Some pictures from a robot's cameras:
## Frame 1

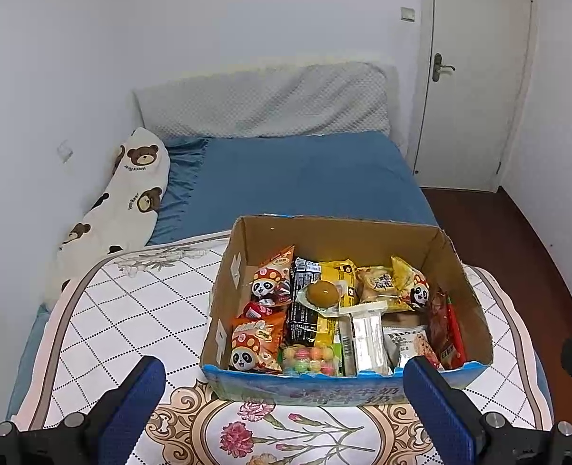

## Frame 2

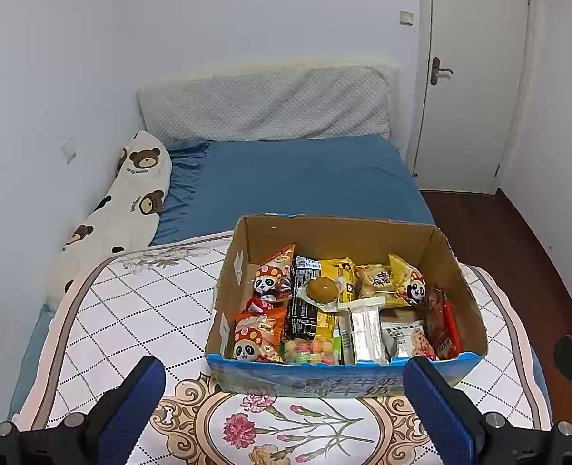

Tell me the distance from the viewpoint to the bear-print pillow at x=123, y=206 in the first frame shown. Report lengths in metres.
1.347
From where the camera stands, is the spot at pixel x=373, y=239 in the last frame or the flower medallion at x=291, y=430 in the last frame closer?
flower medallion at x=291, y=430 in the last frame
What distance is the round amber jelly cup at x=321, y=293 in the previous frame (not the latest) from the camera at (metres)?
0.380
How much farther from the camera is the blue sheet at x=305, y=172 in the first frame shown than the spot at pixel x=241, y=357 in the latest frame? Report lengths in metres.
1.150
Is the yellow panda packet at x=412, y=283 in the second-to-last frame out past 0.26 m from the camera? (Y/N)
Y
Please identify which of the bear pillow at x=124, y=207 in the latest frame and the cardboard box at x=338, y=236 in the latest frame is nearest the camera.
cardboard box
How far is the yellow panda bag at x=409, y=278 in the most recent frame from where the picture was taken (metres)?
0.427
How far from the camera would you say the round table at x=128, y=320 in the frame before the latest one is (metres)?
0.397
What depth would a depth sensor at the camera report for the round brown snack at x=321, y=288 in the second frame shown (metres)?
0.392
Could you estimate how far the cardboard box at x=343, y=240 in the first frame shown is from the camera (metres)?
0.449
